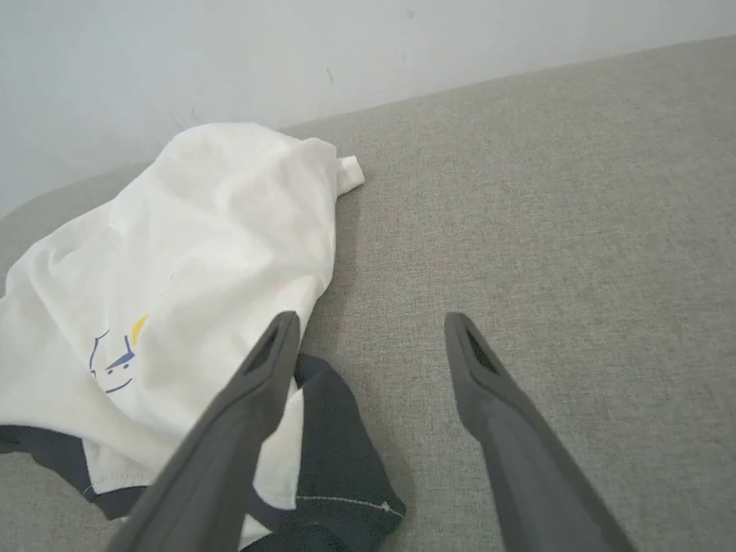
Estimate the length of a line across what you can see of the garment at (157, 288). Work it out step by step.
Actual size ≈ 22.5 cm
Edges: (23, 426), (302, 141)
Apparent size = √((302 − 23)² + (426 − 141)²) = 399 px
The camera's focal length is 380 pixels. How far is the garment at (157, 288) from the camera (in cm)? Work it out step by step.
Depth = focal length × actual size / apparent size = 380 × 22.5 / 399 = 21.4 cm
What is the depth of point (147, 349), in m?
0.18
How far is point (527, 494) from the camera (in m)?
0.06
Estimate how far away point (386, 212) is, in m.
0.26
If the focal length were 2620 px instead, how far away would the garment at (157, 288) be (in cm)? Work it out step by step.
Depth = focal length × actual size / apparent size = 2620 × 22.5 / 399 = 147.7 cm
